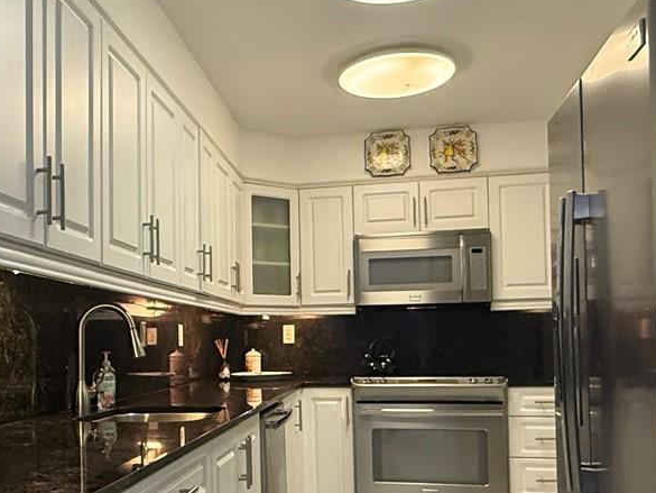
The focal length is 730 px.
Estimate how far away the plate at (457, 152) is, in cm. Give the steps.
Edges: (428, 149), (479, 149)
Actual size: about 29.2 cm
Size in pixels = 479 - 428 = 51 px
Depth = focal length * actual size / size in pixels = 730 * 29.2 / 51 = 418.0 cm
